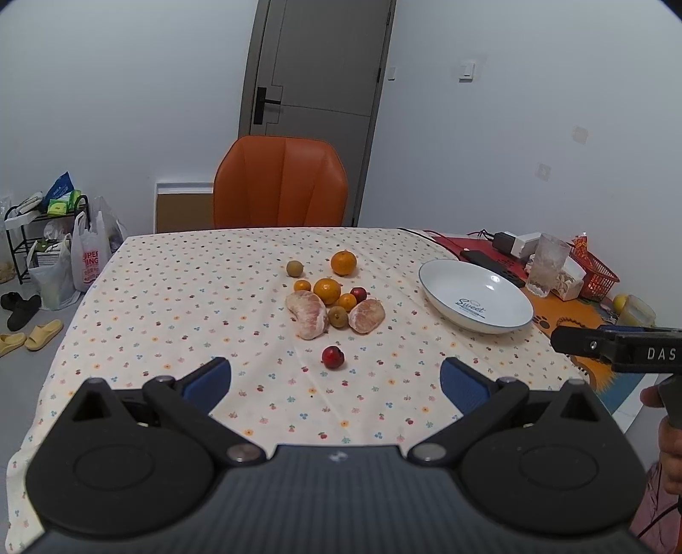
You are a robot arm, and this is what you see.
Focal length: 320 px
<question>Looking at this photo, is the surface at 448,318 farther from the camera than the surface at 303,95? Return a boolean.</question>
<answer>false</answer>
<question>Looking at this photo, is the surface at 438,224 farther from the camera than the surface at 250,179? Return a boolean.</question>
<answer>true</answer>
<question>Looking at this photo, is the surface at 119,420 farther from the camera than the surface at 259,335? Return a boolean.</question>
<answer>false</answer>
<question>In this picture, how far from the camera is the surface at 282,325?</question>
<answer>about 0.402 m</answer>
